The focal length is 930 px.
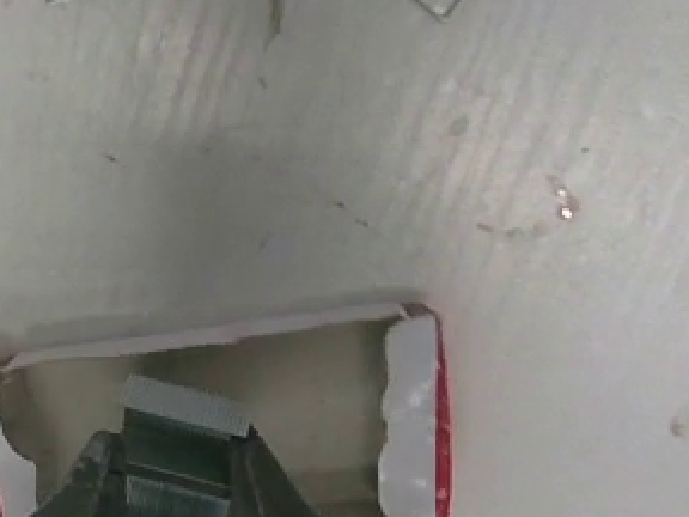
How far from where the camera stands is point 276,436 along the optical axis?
0.513 ft

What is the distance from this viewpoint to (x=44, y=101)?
0.15 m

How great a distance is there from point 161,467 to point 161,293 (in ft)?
0.11

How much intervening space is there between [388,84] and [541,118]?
0.94 inches

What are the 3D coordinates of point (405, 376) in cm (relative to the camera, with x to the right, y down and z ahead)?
(1.0, 1.9, 15.3)

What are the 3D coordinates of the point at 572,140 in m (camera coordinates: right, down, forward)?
(0.034, -0.018, 0.152)

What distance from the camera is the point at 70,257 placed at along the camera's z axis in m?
0.15

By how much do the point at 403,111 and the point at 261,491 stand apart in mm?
65

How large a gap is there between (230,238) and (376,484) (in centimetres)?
4.9

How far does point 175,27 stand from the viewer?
145 mm

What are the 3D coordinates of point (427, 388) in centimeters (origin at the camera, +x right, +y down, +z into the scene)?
(1.3, 2.1, 15.4)

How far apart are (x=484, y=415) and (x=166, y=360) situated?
5.5 cm

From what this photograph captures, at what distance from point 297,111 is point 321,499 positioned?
65 mm

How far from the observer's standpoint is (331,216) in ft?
0.50

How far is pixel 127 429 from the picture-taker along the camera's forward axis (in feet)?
0.46

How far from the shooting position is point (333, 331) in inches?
6.02

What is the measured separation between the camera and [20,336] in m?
0.15

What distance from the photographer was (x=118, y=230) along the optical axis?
0.15m
